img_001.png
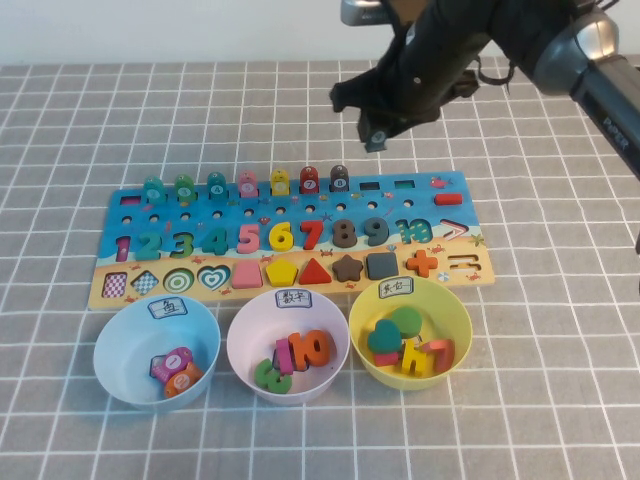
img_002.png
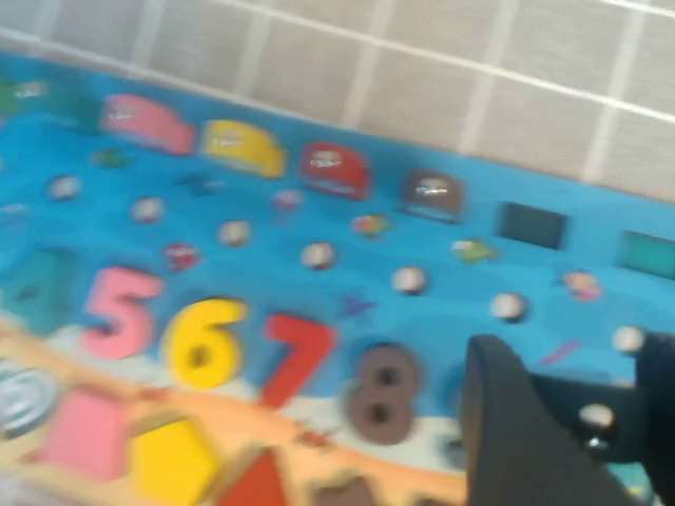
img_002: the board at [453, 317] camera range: 9.9 in
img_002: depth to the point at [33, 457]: 11.0 in
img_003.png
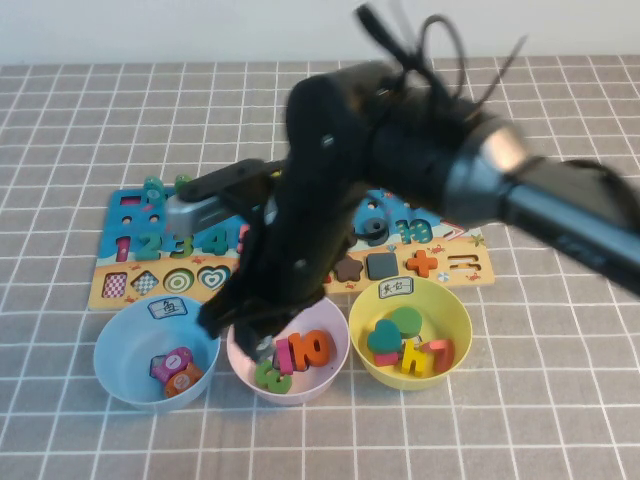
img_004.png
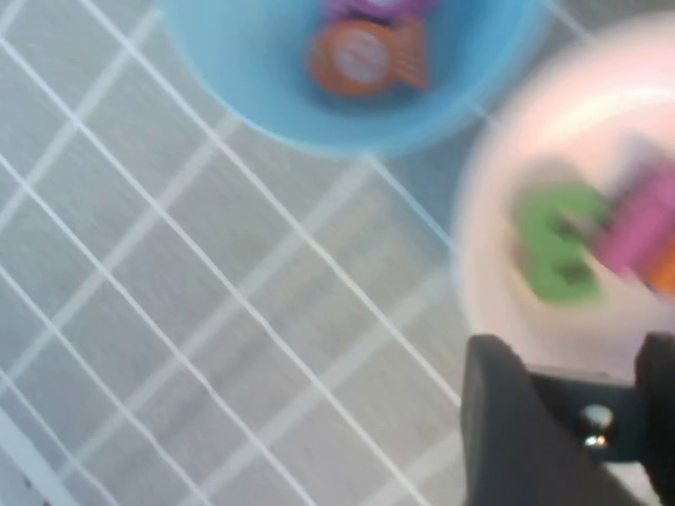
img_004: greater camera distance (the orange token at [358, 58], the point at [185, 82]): the point at [185, 82]
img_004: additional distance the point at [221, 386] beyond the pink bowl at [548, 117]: 2.8 in
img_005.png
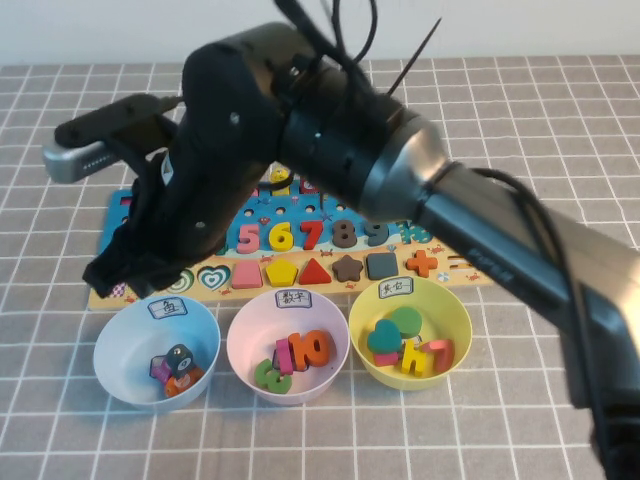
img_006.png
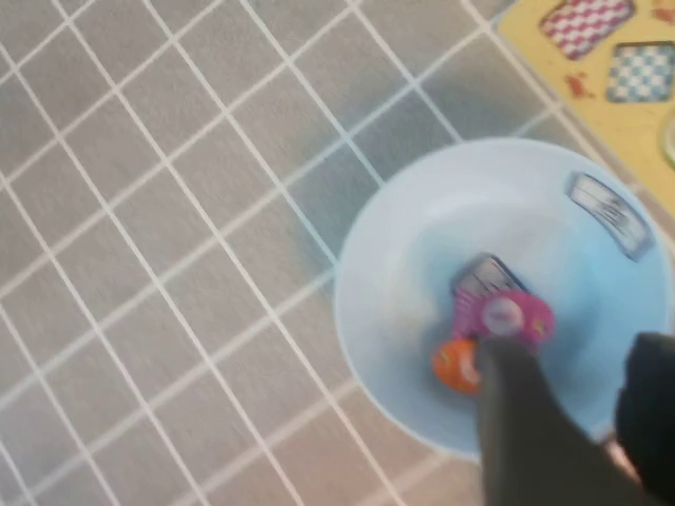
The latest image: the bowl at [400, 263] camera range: 11.1 in
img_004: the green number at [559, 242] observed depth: 8.3 in
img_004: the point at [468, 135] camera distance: 8.7 in
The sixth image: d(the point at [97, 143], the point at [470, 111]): 7.3 in
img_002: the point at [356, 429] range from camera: 10.0 in
